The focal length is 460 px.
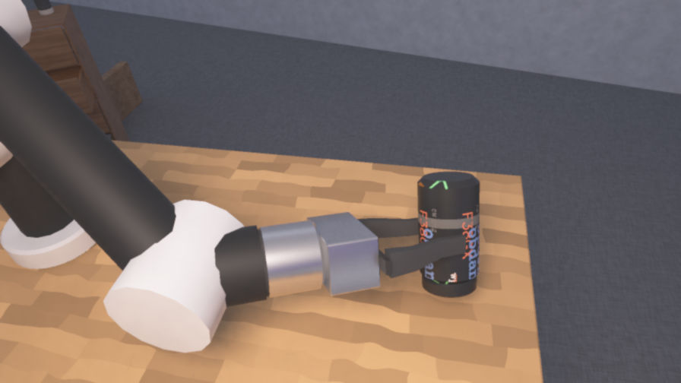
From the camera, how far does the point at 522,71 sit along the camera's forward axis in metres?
2.521

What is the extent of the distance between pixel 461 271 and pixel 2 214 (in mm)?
667

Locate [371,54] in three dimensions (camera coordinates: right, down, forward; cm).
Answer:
(18.7, -83.3, 279.3)

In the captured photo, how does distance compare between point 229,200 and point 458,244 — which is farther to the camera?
point 229,200

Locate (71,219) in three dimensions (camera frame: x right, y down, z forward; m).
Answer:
(-0.358, 0.037, 0.612)

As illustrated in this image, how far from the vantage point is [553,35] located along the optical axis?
234.2cm

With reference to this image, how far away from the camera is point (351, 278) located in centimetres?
41.7

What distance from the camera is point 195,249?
39.2 centimetres

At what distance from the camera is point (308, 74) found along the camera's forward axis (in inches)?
104.27

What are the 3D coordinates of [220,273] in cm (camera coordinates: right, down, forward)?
(-10.4, 7.1, 39.7)

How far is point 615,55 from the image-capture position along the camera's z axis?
7.455ft

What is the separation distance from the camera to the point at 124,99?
2371 millimetres

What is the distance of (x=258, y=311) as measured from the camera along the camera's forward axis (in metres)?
0.530

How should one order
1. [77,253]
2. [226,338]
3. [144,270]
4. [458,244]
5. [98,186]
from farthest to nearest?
[77,253] > [226,338] > [458,244] > [98,186] > [144,270]

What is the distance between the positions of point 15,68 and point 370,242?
35.5 centimetres

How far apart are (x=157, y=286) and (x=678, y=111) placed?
251.1 centimetres

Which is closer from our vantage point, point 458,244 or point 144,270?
point 144,270

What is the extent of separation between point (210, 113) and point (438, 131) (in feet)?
3.821

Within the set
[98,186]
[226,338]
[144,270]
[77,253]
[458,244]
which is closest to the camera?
[144,270]

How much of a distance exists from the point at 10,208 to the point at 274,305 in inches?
13.64

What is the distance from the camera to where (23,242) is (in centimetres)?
58.9

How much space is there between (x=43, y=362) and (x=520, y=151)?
6.167 feet

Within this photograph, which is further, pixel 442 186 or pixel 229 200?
pixel 229 200
